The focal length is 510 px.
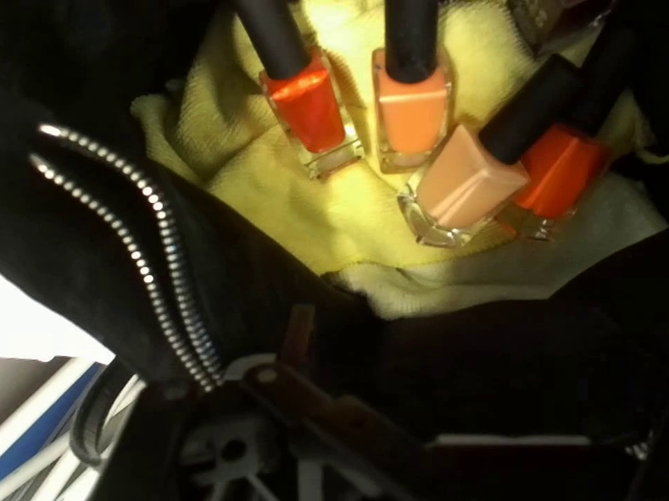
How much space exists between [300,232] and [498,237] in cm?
8.5

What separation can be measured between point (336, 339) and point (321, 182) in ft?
0.225

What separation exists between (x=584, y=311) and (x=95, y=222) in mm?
146

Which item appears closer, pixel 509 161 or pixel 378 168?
pixel 509 161

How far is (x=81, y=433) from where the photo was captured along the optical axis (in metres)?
0.212

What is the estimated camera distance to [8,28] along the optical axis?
126 mm

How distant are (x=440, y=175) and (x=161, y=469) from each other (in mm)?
146

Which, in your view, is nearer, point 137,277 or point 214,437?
point 214,437

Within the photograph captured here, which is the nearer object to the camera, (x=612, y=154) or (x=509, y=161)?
(x=509, y=161)

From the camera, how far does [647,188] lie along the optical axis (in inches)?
8.42

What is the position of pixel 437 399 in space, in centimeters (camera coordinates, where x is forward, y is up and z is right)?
(15.1, -4.5, 3.1)

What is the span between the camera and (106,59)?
0.555 ft

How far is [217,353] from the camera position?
5.52 inches

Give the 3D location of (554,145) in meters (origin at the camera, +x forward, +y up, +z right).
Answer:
(0.185, 0.039, 0.081)

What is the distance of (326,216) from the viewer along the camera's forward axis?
22.2cm

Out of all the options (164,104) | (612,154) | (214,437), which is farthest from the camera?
(164,104)

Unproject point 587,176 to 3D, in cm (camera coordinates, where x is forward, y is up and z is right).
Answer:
(19.1, 2.8, 9.6)

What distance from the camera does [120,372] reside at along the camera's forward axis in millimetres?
246

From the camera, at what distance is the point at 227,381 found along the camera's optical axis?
0.122m

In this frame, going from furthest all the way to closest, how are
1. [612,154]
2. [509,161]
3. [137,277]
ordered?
[612,154]
[509,161]
[137,277]

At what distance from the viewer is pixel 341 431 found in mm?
89

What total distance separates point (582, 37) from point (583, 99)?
2.3 centimetres

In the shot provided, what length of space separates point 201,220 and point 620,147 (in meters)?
0.172
